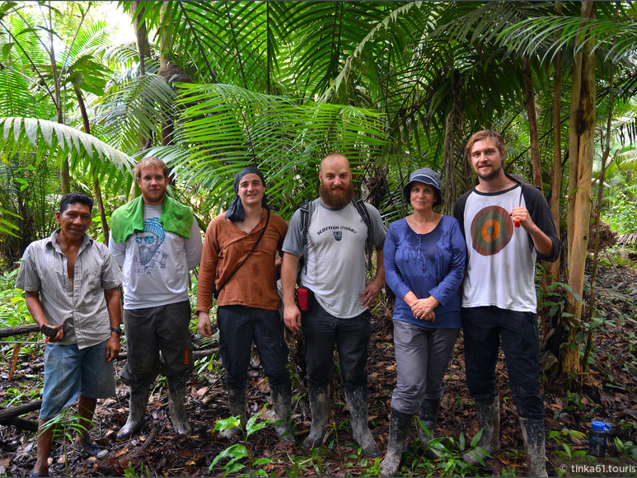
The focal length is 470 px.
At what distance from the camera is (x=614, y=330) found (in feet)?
18.4

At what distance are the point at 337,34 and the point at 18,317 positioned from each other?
179 inches

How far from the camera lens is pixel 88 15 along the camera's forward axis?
7138mm

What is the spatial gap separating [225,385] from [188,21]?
3.18 metres

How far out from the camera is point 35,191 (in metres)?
6.71

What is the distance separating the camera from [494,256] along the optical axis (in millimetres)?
2880

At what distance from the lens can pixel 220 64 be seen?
4.08m

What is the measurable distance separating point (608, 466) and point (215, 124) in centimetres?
334

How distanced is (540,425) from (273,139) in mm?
2517

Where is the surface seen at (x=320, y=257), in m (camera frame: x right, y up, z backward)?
(0.02, -0.12, -3.10)

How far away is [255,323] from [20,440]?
7.00 feet

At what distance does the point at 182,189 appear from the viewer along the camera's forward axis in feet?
17.2

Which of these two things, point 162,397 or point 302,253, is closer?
point 302,253

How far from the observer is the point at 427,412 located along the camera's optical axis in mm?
3140

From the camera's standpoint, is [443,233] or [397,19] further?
[397,19]

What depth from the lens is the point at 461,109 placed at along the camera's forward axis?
13.0 feet

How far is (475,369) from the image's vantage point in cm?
303

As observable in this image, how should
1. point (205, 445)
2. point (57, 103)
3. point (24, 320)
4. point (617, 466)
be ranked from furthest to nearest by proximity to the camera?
point (24, 320) > point (57, 103) > point (205, 445) > point (617, 466)

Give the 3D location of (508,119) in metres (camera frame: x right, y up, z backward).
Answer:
(2.46, 1.55, -6.13)

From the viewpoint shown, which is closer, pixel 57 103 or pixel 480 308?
pixel 480 308

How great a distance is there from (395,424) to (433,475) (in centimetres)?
39

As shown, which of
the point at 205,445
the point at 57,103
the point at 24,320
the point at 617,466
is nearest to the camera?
the point at 617,466

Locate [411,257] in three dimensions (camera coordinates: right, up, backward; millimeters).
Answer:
(583, -117, -2947)
